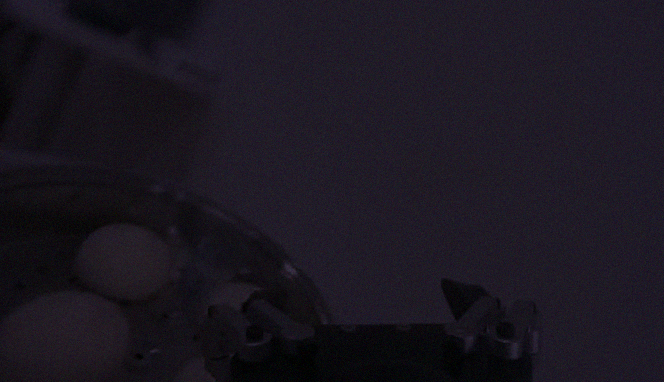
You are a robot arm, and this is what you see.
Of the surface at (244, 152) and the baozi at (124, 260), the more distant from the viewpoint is the surface at (244, 152).
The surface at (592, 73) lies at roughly 0.42 m from the camera.
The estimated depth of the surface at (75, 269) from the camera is 0.34 m.
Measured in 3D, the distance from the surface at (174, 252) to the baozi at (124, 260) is 0.09 m.
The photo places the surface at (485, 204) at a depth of 0.48 m.
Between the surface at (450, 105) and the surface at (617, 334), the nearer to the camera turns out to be the surface at (617, 334).
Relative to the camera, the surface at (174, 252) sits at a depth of 0.43 m.
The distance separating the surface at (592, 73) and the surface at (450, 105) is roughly 0.18 m.
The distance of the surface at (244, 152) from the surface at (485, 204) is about 0.52 m.
